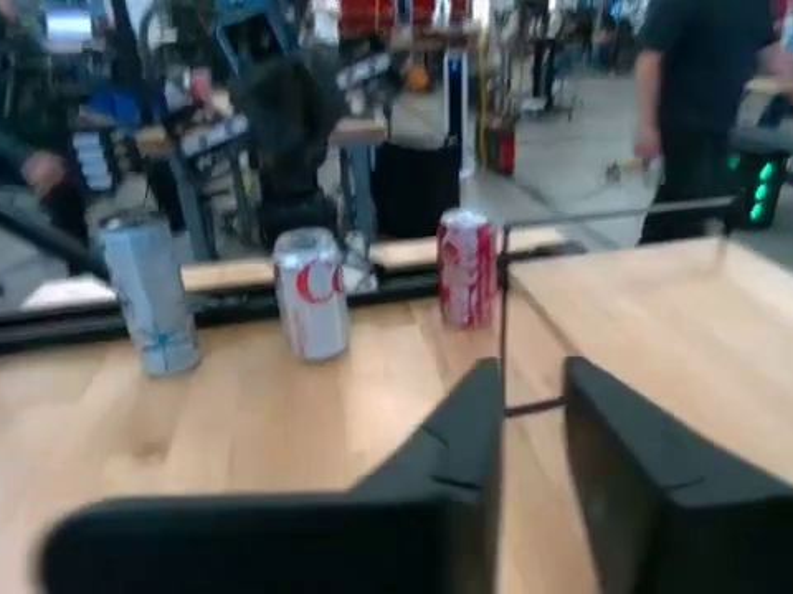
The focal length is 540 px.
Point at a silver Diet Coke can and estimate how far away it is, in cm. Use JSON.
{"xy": [308, 258], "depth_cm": 49.4}
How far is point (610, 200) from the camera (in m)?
3.810
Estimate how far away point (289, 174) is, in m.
0.514
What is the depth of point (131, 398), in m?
0.496
